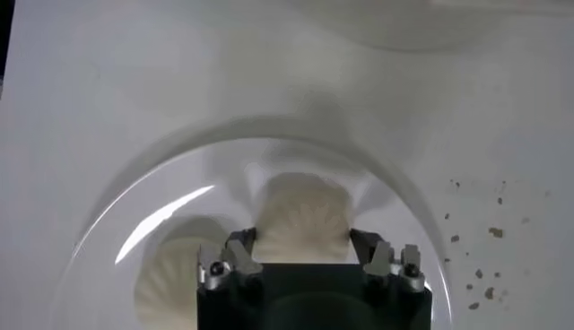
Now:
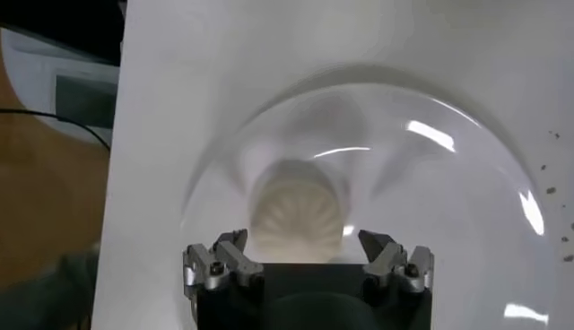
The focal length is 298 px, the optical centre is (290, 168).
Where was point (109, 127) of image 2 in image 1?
hidden
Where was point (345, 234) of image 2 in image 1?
hidden
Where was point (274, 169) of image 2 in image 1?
[170, 225]
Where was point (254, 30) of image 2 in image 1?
[152, 77]
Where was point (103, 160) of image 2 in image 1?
hidden
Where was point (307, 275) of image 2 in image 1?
on the gripper
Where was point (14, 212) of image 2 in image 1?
out of view
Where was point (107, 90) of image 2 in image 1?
hidden
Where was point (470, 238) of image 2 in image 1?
hidden
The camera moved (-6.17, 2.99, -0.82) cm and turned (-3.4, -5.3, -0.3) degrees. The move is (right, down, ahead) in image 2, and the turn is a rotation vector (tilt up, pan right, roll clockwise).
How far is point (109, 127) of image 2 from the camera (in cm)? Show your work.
Same point in image 1: hidden, so can't triangulate
Depth ~ 81.9 cm
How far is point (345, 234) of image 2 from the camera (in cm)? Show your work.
Same point in image 1: hidden, so can't triangulate
Depth ~ 26.9 cm
